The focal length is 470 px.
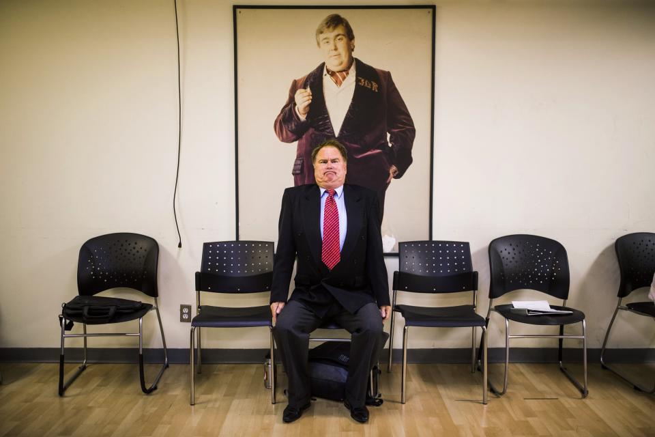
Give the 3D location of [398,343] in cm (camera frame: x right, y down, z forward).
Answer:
(52, 92, 345)

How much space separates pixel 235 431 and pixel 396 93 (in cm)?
237

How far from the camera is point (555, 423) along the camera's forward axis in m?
2.58

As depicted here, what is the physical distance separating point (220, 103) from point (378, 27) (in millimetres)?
1228

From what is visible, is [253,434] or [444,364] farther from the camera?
[444,364]

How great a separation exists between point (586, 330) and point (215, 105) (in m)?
3.15

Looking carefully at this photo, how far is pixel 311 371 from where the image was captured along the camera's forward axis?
9.15 feet

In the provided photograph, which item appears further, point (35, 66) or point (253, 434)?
point (35, 66)

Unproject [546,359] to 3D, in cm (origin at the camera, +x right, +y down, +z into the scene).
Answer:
(162, 104, 347)

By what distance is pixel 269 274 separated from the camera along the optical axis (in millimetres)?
3203

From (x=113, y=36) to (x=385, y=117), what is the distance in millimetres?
1980

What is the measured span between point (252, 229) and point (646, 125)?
2.93 metres

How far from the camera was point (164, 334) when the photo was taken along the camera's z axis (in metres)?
3.40

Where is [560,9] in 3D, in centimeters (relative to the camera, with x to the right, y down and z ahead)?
(163, -146, 329)

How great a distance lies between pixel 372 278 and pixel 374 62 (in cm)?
152

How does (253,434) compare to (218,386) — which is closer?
(253,434)

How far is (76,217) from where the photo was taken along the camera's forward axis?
3373 mm

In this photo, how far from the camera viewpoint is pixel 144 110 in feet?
10.9

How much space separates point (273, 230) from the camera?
11.1ft

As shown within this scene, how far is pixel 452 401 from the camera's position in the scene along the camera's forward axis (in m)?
2.85

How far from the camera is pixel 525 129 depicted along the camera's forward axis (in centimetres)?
337
